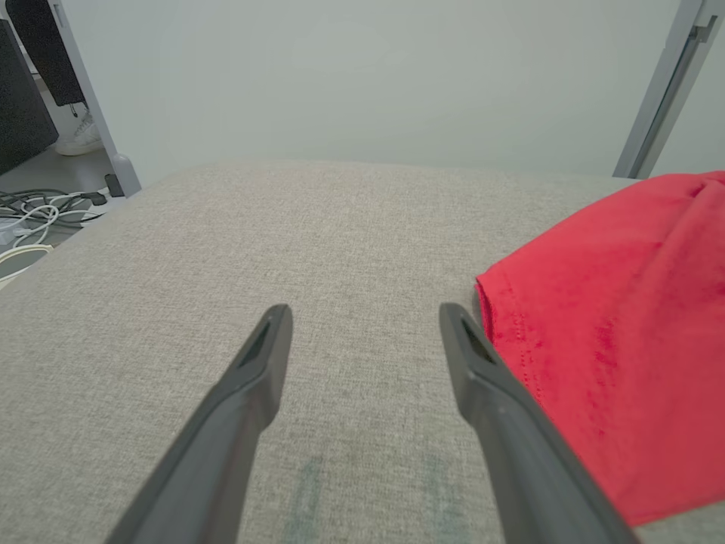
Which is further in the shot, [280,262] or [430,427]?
[280,262]

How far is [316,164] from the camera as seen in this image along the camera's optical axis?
1.331ft

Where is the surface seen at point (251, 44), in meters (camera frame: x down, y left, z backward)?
(-0.360, 0.177, -0.582)

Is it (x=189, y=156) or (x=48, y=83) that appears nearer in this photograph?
(x=189, y=156)

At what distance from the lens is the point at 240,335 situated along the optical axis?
0.652 feet

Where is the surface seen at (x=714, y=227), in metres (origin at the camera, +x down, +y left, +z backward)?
(-0.026, -0.206, -0.205)

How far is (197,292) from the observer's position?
0.746 ft

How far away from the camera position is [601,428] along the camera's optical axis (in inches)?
5.72

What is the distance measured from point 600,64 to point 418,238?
0.494m

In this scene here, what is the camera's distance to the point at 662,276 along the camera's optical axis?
0.184 m

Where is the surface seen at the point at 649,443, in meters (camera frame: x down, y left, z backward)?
(0.068, -0.112, -0.140)

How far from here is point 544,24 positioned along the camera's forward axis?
503 mm

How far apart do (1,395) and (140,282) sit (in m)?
0.088

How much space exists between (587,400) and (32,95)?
1.863 meters

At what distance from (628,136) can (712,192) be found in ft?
1.430

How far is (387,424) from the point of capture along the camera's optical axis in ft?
0.518

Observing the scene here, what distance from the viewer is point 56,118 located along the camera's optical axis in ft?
4.764

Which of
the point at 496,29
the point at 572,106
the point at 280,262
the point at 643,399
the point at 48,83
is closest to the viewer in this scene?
the point at 643,399

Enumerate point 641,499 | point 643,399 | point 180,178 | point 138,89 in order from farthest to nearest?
point 138,89 → point 180,178 → point 643,399 → point 641,499

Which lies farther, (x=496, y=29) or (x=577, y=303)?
(x=496, y=29)

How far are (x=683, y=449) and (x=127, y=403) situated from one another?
0.236 metres

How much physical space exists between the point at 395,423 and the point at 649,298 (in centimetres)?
14.1

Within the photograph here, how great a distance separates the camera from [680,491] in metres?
0.129
